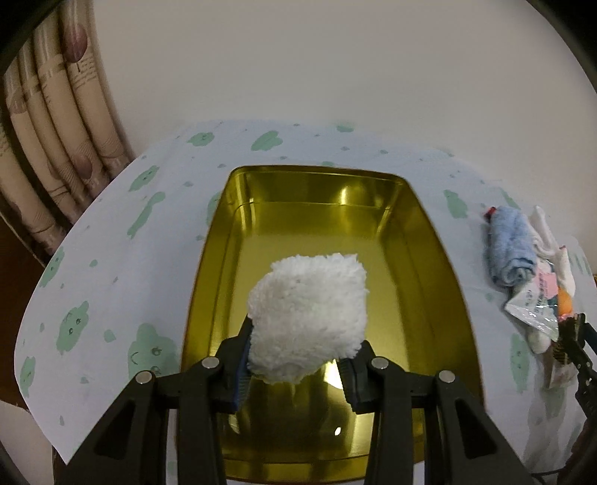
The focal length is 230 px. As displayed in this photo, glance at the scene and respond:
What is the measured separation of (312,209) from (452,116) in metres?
0.301

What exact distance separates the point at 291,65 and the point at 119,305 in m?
0.391

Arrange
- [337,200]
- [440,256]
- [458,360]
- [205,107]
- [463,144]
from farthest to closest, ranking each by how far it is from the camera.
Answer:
[205,107]
[463,144]
[337,200]
[440,256]
[458,360]

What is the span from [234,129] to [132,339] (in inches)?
13.52

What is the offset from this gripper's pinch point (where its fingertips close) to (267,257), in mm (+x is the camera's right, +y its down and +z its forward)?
(-22, -34, 56)

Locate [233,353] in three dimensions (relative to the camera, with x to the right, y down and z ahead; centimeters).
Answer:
(-2.4, 3.9, 8.3)

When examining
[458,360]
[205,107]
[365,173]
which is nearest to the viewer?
[458,360]

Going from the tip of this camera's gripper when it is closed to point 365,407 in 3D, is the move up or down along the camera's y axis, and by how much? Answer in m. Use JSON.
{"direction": "down", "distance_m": 0.019}

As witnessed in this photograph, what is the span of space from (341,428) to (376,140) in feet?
1.216

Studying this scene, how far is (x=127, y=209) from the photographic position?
0.223m

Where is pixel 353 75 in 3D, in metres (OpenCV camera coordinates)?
(0.090, -0.278, 0.262)

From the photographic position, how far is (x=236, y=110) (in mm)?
355

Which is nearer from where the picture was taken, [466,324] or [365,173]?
[466,324]

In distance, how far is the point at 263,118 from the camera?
1.173 feet

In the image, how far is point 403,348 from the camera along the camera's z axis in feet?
0.469

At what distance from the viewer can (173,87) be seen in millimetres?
320

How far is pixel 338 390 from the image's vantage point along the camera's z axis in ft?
0.409

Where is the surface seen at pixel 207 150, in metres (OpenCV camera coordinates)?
(-0.126, -0.153, 0.291)

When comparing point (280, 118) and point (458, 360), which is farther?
point (280, 118)

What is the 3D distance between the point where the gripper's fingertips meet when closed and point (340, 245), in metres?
0.088

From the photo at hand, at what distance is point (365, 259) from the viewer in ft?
0.616

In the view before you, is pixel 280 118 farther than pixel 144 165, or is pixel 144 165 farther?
pixel 280 118

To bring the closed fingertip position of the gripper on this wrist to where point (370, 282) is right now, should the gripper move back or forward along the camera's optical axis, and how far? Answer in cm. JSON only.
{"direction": "forward", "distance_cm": 4.4}

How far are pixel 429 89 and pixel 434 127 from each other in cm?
6.8

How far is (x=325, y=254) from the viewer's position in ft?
0.622

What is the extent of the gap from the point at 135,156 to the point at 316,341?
0.699 meters

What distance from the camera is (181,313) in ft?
0.502
